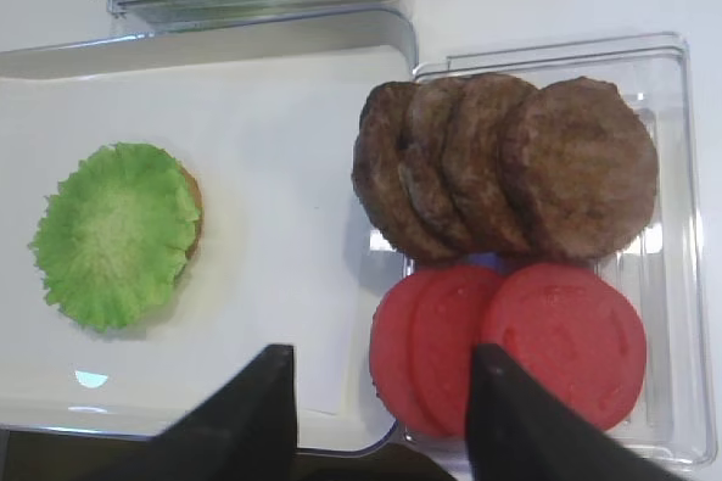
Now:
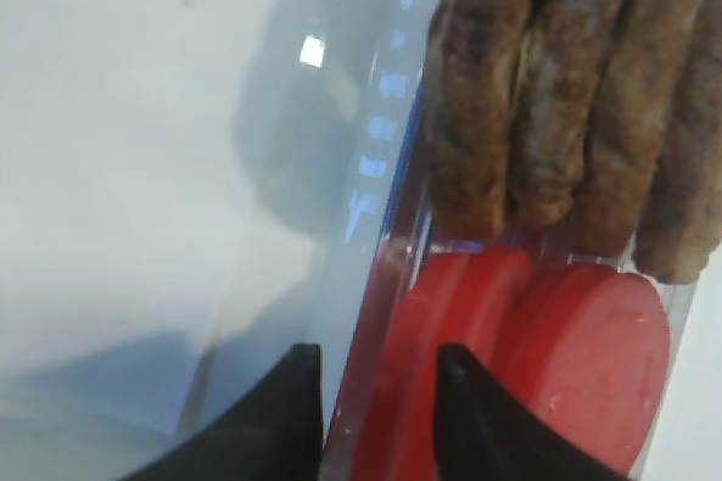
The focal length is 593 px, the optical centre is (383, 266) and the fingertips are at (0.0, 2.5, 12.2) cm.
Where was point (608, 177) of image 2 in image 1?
[465, 207]
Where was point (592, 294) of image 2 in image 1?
[514, 276]
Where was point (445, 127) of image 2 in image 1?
[368, 208]
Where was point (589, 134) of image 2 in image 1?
[450, 193]
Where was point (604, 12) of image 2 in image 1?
[422, 144]
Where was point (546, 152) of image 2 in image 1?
[422, 206]
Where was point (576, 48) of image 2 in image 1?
[416, 161]
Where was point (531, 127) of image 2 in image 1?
[412, 197]
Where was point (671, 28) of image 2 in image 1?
[461, 137]
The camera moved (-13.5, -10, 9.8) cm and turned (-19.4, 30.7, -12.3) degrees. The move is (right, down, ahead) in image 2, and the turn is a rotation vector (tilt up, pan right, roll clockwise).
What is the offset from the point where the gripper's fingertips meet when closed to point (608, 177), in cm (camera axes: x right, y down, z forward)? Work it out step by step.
Match in image 1: (465, 207)
Lens distortion: small
With the camera's turn undone = (465, 207) rotated by (19.4, -30.7, 12.3) degrees = (163, -43)
Parallax in x = 163 - 608 = -445 px
Pixels from centre = 163 - 383 = -220 px
Depth = (focal length * move right - pixels from centre * move ahead) / parallax = (593 * (-13.5) - (-220) * 9.8) / (-445) = (-8005.5 - (-2156)) / (-445) = -5849.5 / (-445) = 13.1 cm
Right of the camera = (x - centre x) * depth / focal length = (608 - 383) * 13.1 / 593 = 5.0 cm
Down from the camera = (y - centre y) * depth / focal length = (177 - 266) * 13.1 / 593 = -2.0 cm
From the fingertips = (right, down, depth) - fingertips = (5.0, -2.0, 13.1) - (0.0, 2.5, 12.2) = (5.0, -4.5, 0.9) cm
If I closed now, would that point be between the fingertips? no
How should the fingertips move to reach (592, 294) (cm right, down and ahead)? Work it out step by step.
Match in image 1: (514, 276)
Lens distortion: small
With the camera's turn undone = (514, 276) rotated by (19.4, -30.7, 12.3) degrees = (203, 56)
Parallax in x = 203 - 592 = -389 px
Pixels from centre = 203 - 383 = -180 px
Depth = (focal length * move right - pixels from centre * move ahead) / parallax = (593 * (-13.5) - (-180) * 9.8) / (-389) = (-8005.5 - (-1764)) / (-389) = -6241.5 / (-389) = 16.0 cm
Right of the camera = (x - centre x) * depth / focal length = (592 - 383) * 16.0 / 593 = 5.6 cm
Down from the camera = (y - centre y) * depth / focal length = (294 - 266) * 16.0 / 593 = 0.8 cm
From the fingertips = (right, down, depth) - fingertips = (5.6, 0.8, 16.0) - (0.0, 2.5, 12.2) = (5.6, -1.7, 3.8) cm
If I closed now, would that point be between the fingertips? no
